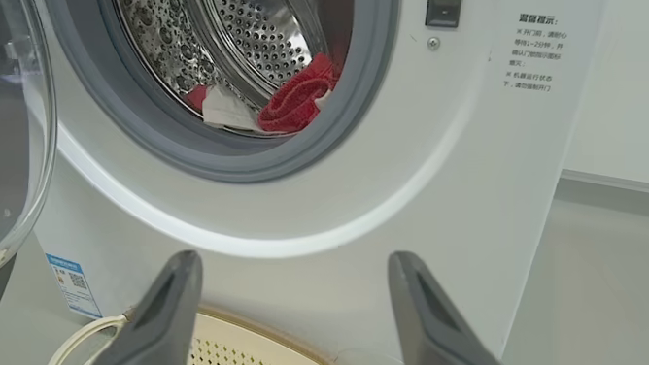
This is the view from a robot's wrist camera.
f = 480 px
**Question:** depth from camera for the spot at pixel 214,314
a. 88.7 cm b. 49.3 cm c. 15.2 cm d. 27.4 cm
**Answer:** b

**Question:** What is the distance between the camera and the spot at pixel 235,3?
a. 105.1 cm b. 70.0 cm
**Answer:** b

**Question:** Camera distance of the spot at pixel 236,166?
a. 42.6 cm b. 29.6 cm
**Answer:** a

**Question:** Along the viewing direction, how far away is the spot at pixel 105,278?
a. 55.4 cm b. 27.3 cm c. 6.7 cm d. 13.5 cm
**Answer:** a

